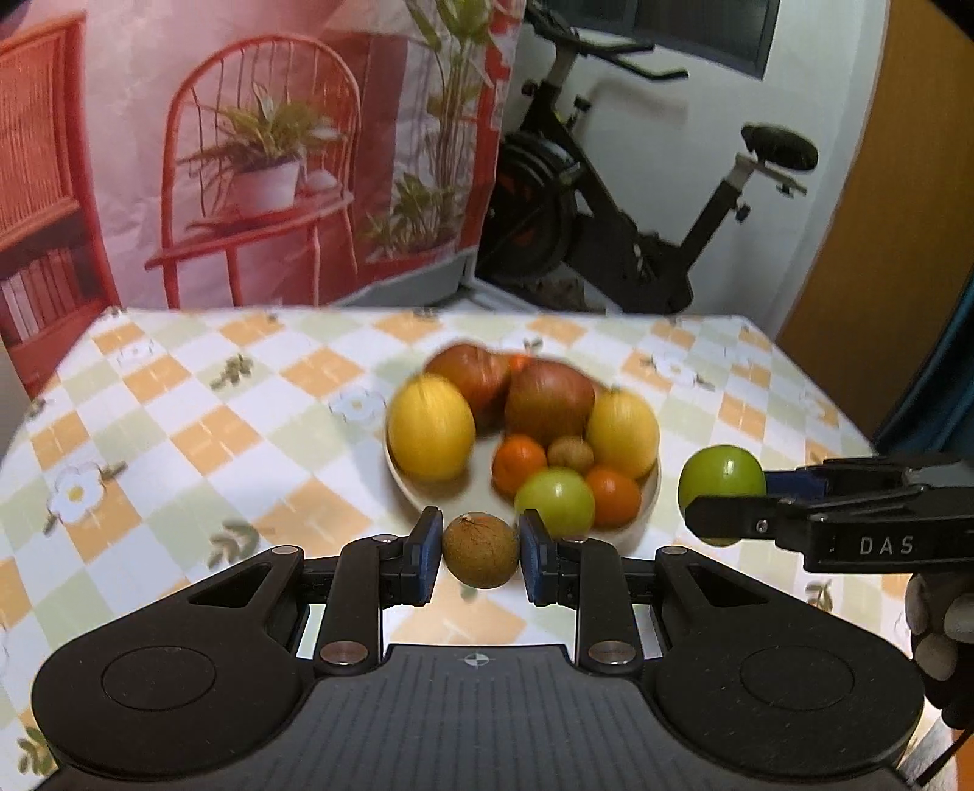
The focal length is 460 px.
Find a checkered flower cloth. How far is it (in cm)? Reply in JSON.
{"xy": [201, 426], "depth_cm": 30.8}
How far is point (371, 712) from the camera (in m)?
0.049
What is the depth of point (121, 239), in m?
0.504
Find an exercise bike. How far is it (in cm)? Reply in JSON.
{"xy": [636, 237], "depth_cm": 102.1}
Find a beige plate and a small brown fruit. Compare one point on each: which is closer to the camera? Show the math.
Beige plate: at (646, 511), depth ≈ 27.7 cm
Small brown fruit: at (481, 550), depth ≈ 14.0 cm
Comparison: 14.0 < 27.7
Closer: small brown fruit
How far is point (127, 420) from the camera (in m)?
0.295
